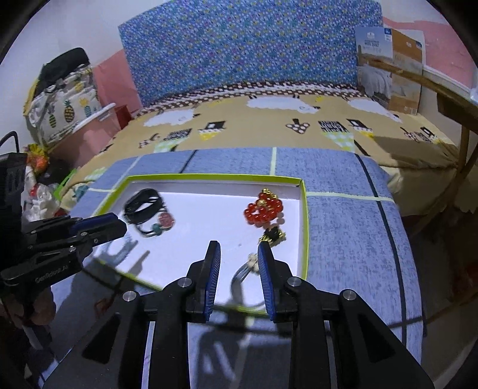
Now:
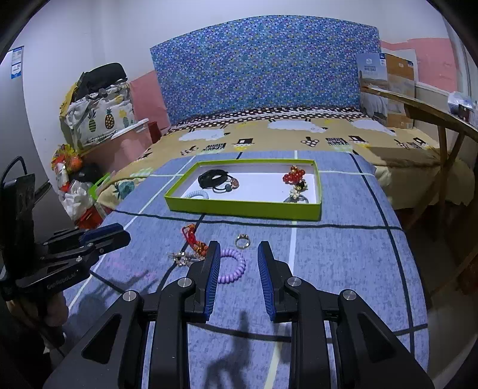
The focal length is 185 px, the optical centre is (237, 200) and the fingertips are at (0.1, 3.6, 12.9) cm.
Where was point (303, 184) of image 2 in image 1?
[277, 234]
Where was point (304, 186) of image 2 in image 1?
[278, 238]
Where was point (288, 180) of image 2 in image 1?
[254, 221]
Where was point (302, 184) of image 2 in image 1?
[276, 234]
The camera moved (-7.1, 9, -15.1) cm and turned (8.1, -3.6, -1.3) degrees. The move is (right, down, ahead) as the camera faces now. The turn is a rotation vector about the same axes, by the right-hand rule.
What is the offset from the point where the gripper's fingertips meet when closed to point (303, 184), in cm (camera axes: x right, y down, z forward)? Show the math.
Same point in image 1: (277, 234)
Lens distortion: small
Without the rotation = (277, 234) rotated by (-8.1, 3.6, 1.3) degrees = (290, 264)
Shift in y = 264 - 184 = 80 px
Pixels from centre = 264 - 200 = 64 px
Depth = (focal length * move down - pixels from centre * move ahead) / shift = (185 * 9 - 64 * (-15.1)) / 80 = (1665 - (-966.4)) / 80 = 2631.4 / 80 = 32.9 cm
Right of the camera ~ 12.3 cm
Down from the camera ~ -3.1 cm
Offset = (right, down, depth) - fingertips = (12.3, -3.1, 32.9) - (0.1, 3.6, 12.9) = (12.2, -6.7, 20.0) cm
Would the fingertips close on that exact spot? no
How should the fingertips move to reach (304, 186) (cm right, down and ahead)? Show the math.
Same point in image 1: (278, 238)
Lens distortion: small
Without the rotation = (278, 238) rotated by (-8.1, 3.6, 1.3) degrees = (291, 268)
Shift in y = 268 - 186 = 82 px
Pixels from centre = 268 - 200 = 68 px
Depth = (focal length * move down - pixels from centre * move ahead) / shift = (185 * 9 - 68 * (-15.1)) / 82 = (1665 - (-1026.8)) / 82 = 2691.8 / 82 = 32.8 cm
Right of the camera ~ 12.4 cm
Down from the camera ~ -2.7 cm
Offset = (right, down, depth) - fingertips = (12.4, -2.7, 32.8) - (0.1, 3.6, 12.9) = (12.3, -6.3, 19.9) cm
Would the fingertips close on that exact spot? no
